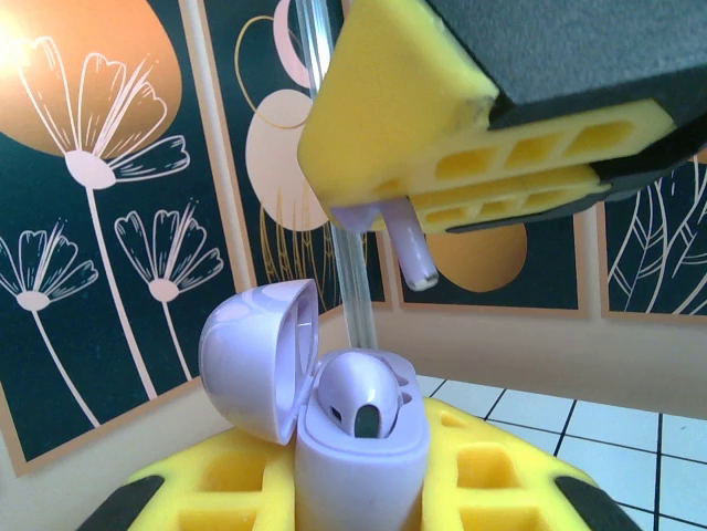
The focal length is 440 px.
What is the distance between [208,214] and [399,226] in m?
0.60

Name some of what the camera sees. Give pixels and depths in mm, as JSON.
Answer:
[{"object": "case", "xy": [359, 443], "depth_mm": 59}]

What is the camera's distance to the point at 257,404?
6.2 centimetres

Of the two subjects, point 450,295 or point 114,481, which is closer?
point 114,481

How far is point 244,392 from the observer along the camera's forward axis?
2.47 inches

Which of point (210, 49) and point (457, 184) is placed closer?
point (457, 184)

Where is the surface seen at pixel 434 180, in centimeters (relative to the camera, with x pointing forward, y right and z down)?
(8.1, 1.5, -1.6)

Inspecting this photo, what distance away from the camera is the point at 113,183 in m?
0.53

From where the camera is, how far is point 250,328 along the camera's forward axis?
2.56 inches

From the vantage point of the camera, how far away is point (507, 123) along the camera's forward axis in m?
0.07

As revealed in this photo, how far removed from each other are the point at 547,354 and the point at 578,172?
68.5 cm

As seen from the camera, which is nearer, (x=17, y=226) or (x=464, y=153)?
(x=464, y=153)

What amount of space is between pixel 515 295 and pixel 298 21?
622mm

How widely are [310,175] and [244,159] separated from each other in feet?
2.13

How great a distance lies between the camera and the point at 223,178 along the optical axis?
66.3 cm

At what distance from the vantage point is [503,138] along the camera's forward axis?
69 mm

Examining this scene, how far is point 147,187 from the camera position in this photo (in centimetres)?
56.8

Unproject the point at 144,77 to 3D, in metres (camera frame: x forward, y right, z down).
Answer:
(0.564, -0.270, -0.247)
